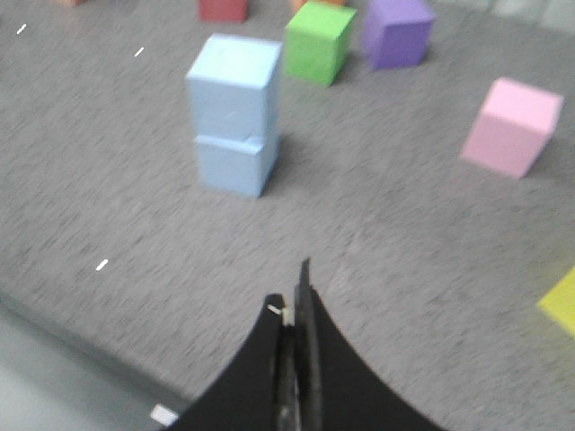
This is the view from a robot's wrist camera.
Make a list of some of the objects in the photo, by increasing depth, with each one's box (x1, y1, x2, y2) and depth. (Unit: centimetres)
1. light blue cube: [186, 33, 282, 142]; 33.7 cm
2. yellow cube: [538, 268, 575, 337]; 34.5 cm
3. light blue cube: [196, 119, 279, 198]; 39.3 cm
4. pink cube: [460, 77, 563, 179]; 41.3 cm
5. green cube: [284, 1, 358, 86]; 49.1 cm
6. purple cube: [362, 0, 437, 69]; 52.1 cm

